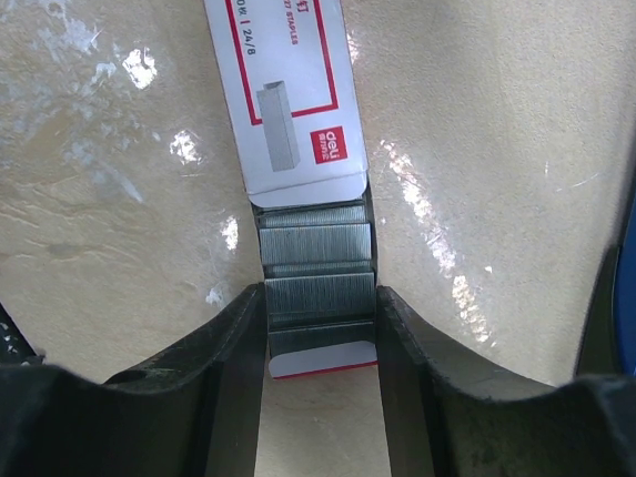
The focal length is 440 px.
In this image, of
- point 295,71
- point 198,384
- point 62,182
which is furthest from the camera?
point 62,182

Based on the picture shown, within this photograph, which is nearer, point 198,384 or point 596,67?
point 198,384

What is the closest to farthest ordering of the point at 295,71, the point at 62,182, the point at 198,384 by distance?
1. the point at 198,384
2. the point at 295,71
3. the point at 62,182

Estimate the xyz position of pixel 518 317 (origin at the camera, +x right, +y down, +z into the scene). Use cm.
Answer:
(7.3, 2.9, 15.6)

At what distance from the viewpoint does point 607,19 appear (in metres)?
0.140

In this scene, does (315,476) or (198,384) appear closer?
(198,384)

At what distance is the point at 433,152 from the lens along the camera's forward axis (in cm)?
14.6

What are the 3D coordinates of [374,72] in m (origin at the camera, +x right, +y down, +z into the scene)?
(0.018, -0.054, 0.141)

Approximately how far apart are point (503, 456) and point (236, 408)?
56 mm

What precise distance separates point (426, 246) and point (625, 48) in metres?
0.092

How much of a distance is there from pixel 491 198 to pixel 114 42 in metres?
0.133

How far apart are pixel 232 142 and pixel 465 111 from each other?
7.8cm

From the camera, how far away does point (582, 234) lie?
5.95 inches

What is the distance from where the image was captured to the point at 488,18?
0.456 feet

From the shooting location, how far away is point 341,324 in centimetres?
13.9

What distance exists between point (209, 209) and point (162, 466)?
0.329 ft

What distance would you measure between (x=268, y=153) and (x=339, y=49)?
0.036 m

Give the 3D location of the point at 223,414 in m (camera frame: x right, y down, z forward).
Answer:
(-0.017, 0.031, 0.077)

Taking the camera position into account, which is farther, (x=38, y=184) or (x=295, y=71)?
(x=38, y=184)

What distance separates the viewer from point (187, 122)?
0.469 ft

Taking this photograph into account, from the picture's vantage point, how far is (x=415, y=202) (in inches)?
5.84

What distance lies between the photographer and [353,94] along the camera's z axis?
12.6 cm

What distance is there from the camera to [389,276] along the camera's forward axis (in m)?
0.153
